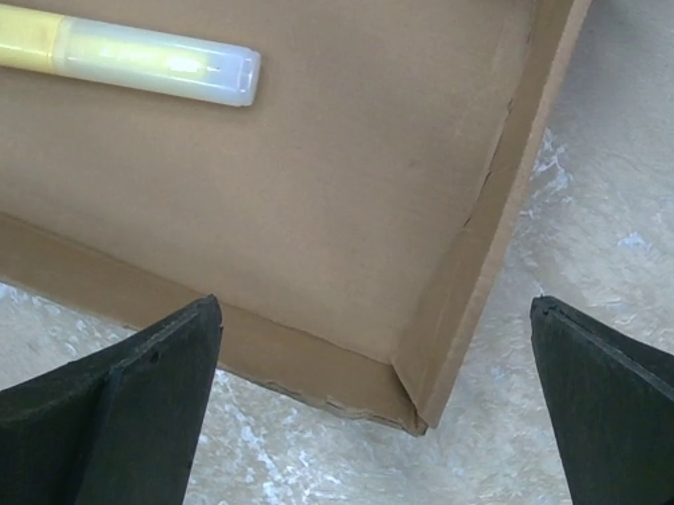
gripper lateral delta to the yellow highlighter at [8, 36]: left 14.2 centimetres
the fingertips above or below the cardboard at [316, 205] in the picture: below
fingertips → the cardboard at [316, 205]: 9.1 centimetres
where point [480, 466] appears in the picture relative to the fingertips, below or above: below
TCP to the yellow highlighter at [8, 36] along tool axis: 11.2 centimetres
